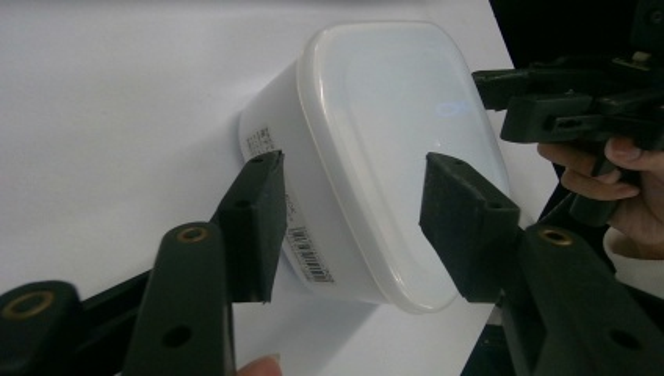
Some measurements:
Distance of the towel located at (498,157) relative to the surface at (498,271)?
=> I don't see any towel in this image.
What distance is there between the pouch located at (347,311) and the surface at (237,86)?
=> The camera can't see the pouch from here.
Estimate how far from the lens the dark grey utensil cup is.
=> I can't find the dark grey utensil cup in this picture.
